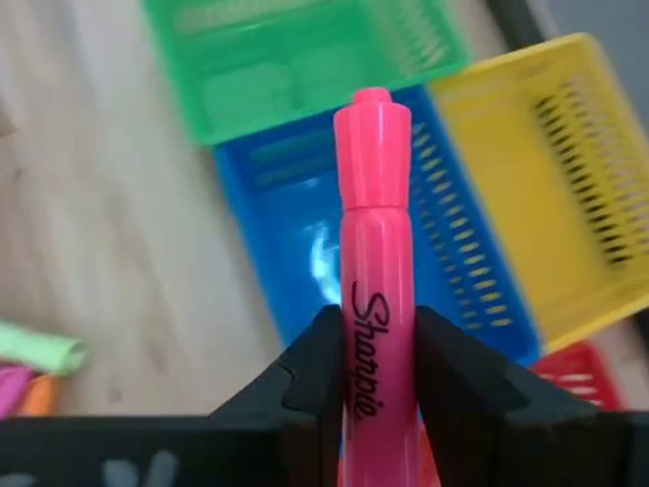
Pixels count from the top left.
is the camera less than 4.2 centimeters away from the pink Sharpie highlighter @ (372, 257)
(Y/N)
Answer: N
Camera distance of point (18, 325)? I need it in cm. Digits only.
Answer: 23.3
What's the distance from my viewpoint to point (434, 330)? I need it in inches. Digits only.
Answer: 3.5
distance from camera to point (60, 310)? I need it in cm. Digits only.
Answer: 23.7
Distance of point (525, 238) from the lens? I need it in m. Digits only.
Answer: 0.279
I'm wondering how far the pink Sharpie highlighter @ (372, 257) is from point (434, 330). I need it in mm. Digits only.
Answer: 20
